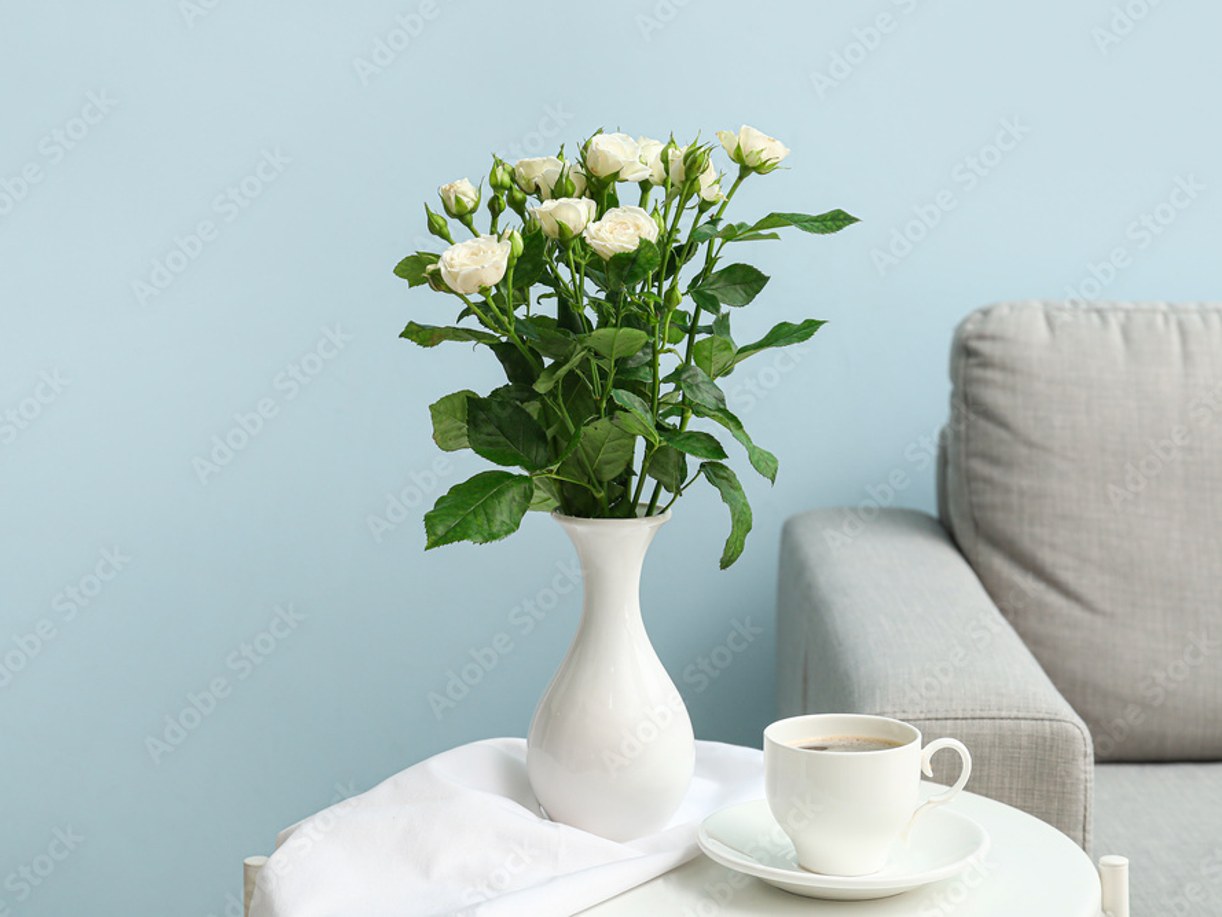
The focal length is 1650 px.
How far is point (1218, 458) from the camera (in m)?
1.40
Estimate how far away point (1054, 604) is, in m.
1.40
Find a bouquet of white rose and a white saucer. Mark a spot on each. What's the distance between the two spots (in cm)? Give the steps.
Bouquet of white rose: at (601, 329), depth ~ 90.7 cm
White saucer: at (782, 870), depth ~ 88.9 cm
Difference in the image plane ~ 31.0 cm
Depth difference = 90.7 - 88.9 = 1.8 cm
Straight-line distance = sqrt(difference in the image plane**2 + depth difference**2) = sqrt(31.0**2 + 1.8**2) = 31.1 cm
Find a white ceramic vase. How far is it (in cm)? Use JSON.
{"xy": [612, 701], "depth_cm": 96.7}
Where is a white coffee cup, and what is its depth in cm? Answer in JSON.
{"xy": [848, 788], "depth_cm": 87.7}
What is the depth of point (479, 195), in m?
0.94
